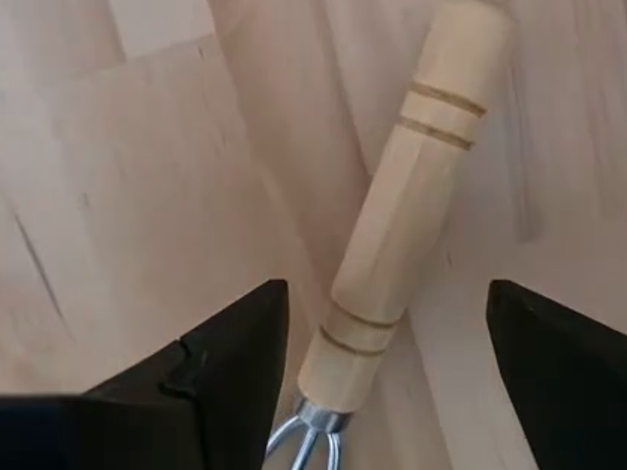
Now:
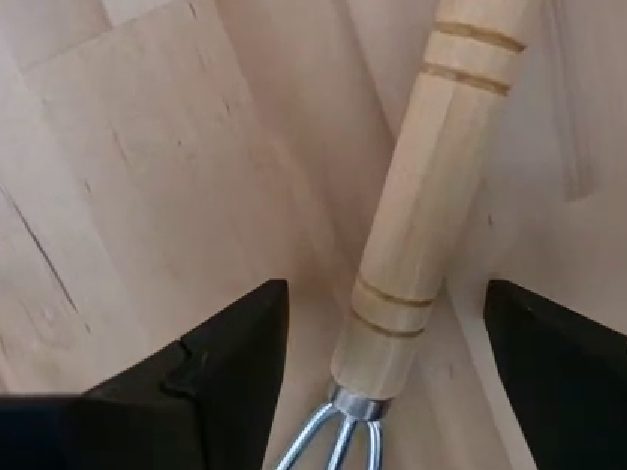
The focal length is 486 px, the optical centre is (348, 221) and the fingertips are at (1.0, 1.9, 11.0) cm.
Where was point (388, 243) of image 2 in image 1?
[359, 269]
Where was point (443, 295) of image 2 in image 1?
[404, 321]
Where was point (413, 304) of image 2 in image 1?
[378, 326]
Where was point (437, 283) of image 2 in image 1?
[400, 309]
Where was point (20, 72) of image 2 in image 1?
[32, 91]
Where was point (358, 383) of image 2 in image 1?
[322, 397]
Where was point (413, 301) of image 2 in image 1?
[378, 323]
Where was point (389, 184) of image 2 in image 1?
[363, 218]
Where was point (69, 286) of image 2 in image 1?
[57, 294]
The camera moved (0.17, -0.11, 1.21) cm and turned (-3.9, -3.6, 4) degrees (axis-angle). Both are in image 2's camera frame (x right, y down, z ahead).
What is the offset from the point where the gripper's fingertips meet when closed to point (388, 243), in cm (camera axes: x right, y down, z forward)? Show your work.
Same point in image 1: (359, 269)
Lens distortion: small
Without the rotation = (359, 269) rotated by (3.9, 3.6, -4) degrees = (392, 234)
Disparity in y = 234 - 243 = -9 px, too small to triangulate
Estimated depth ~ 9.4 cm
Right of the camera = (x - centre x) * depth / focal length = (388 - 348) * 9.4 / 486 = 0.8 cm
Down from the camera = (y - centre y) * depth / focal length = (243 - 221) * 9.4 / 486 = 0.4 cm
Offset = (right, down, depth) - fingertips = (0.8, 0.4, 9.4) - (1.0, 1.9, 11.0) = (-0.2, -1.5, -1.6) cm
Between the fingers? no
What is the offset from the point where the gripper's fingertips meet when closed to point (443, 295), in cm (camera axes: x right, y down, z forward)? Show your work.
Same point in image 1: (404, 321)
Lens distortion: small
Without the rotation = (404, 321) rotated by (3.9, 3.6, -4) degrees = (440, 283)
Disparity in y = 283 - 295 = -12 px
Pixels from centre = 283 - 221 = 62 px
Depth = (focal length * move down - pixels from centre * move ahead) / disparity = (486 * (-0.11) - 62 * 1.21) / (-12) = (-53.46 - 75.02) / (-12) = -128.48 / (-12) = 10.7 cm
Right of the camera = (x - centre x) * depth / focal length = (443 - 348) * 10.7 / 486 = 2.1 cm
Down from the camera = (y - centre y) * depth / focal length = (295 - 221) * 10.7 / 486 = 1.6 cm
Offset = (right, down, depth) - fingertips = (2.1, 1.6, 10.7) - (1.0, 1.9, 11.0) = (1.1, -0.3, -0.3) cm
Between the fingers? yes
